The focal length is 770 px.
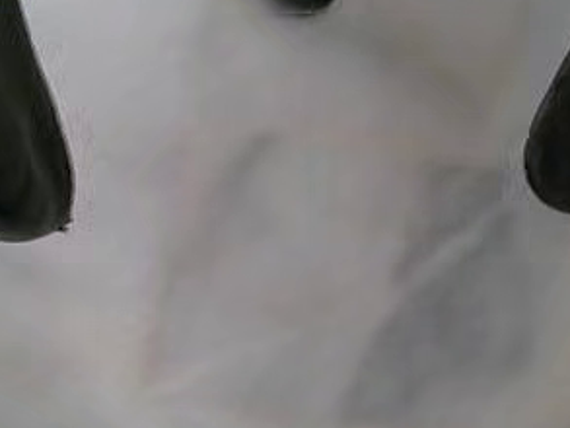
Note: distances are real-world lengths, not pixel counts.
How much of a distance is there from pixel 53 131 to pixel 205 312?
0.542 metres

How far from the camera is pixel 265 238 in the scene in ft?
2.042

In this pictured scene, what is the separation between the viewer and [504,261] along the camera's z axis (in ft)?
2.121

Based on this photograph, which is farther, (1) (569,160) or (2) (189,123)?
(2) (189,123)

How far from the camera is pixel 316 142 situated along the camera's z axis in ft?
2.037

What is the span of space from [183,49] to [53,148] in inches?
20.98

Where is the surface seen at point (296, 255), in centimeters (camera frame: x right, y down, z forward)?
(0.9, 3.4, 62.6)

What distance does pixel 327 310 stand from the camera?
63.3cm

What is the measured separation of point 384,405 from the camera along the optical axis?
2.127ft

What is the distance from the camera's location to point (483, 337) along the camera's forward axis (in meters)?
0.651

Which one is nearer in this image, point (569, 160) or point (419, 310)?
point (569, 160)

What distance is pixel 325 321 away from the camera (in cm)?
63.4

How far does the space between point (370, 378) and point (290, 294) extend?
0.100m

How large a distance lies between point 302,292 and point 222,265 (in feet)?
0.225

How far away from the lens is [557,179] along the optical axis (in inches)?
4.01

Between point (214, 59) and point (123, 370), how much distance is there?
0.261 meters

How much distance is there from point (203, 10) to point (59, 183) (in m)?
0.534

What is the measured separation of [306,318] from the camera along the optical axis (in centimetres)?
63.2

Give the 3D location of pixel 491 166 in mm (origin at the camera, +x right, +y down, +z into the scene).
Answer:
(170, -39, 638)

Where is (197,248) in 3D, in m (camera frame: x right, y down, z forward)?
(-0.070, 0.027, 0.618)

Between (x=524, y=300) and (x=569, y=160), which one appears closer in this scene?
(x=569, y=160)
